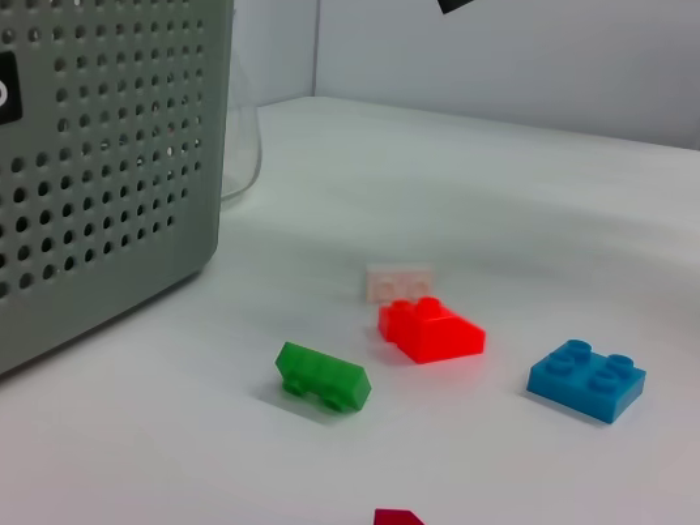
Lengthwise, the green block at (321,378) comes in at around three centimetres.
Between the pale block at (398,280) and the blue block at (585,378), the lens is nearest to the blue block.
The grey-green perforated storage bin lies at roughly twenty-six centimetres from the camera.
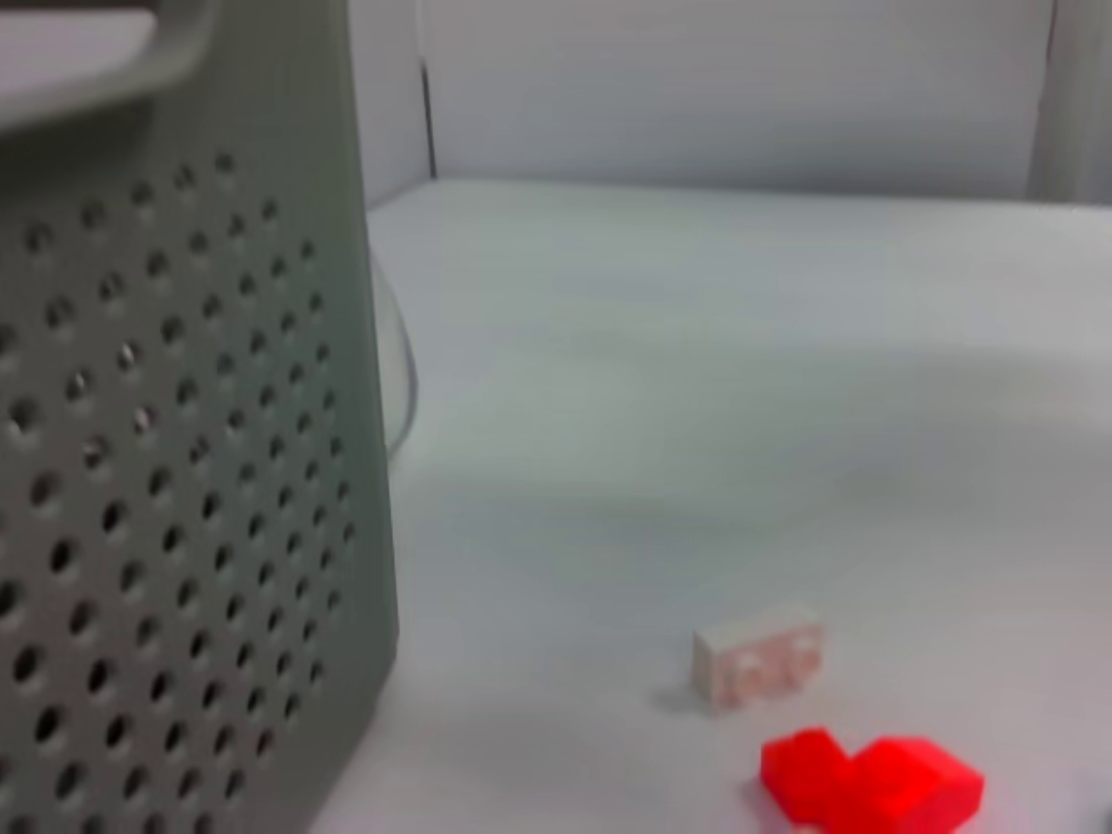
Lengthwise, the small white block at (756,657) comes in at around three centimetres.
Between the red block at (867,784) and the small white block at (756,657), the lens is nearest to the red block.
